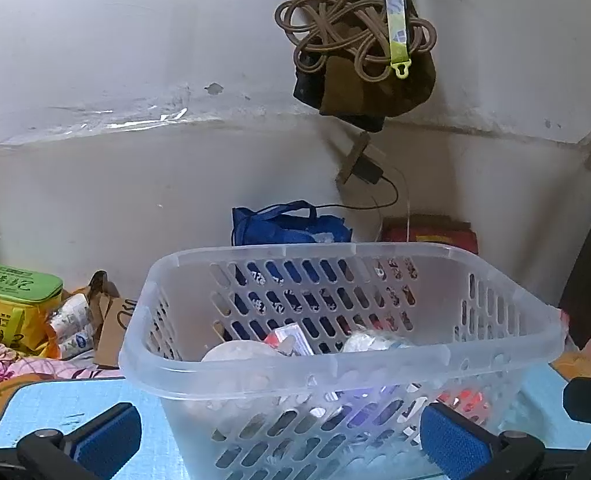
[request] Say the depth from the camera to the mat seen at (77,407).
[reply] 33.8 centimetres
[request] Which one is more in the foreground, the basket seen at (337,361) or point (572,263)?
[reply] The basket seen at (337,361)
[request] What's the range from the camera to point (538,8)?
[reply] 96.9 centimetres
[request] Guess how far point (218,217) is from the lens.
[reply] 103.1 centimetres
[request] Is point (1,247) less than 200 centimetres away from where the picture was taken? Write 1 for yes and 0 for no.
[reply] 1
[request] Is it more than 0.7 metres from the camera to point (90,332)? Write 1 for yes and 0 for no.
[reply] 1
